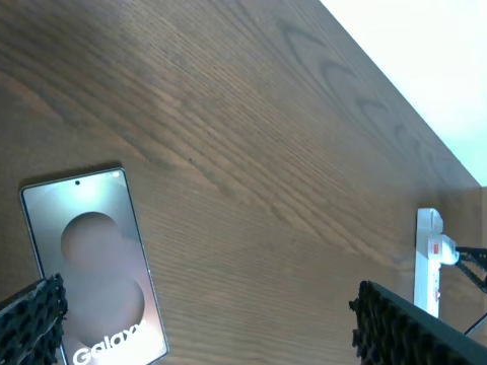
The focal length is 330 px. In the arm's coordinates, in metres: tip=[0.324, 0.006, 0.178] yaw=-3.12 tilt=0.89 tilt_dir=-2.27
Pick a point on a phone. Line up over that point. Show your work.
Phone: pixel (78, 209)
Going straight down, the gripper lands at: (55, 262)
Error right in the image ≈ 0.012 m
Error up in the image ≈ 0.038 m
Image right, in the arm's axes = (cos(yaw), sin(yaw)) = (cos(-3.12), sin(-3.12)) = (-1.000, -0.022)
Image up, in the arm's axes = (-sin(yaw), cos(yaw)) = (0.022, -1.000)
Move = error right * image right + error up * image up = 0.012 * (-1.000, -0.022) + 0.038 * (0.022, -1.000) = (-0.011, -0.038) m
New position = tip + move = (0.324, 0.006) + (-0.011, -0.038) = (0.313, -0.032) m
Distance to move = sqrt((-0.011)^2 + (-0.038)^2) = 0.040 m
Lined up to begin with (within 0.02 m)? 0.040 >= 0.02, so no
